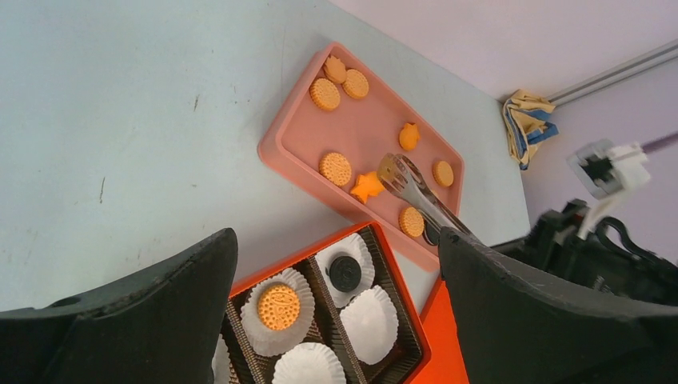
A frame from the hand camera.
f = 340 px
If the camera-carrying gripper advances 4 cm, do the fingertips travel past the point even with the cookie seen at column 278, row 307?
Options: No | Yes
No
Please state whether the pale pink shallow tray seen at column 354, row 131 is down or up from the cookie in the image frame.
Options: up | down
up
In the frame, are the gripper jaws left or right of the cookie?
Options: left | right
right
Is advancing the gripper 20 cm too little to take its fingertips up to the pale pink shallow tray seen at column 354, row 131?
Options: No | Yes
Yes
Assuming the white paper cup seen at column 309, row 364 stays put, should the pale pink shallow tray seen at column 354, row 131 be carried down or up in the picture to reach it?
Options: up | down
down
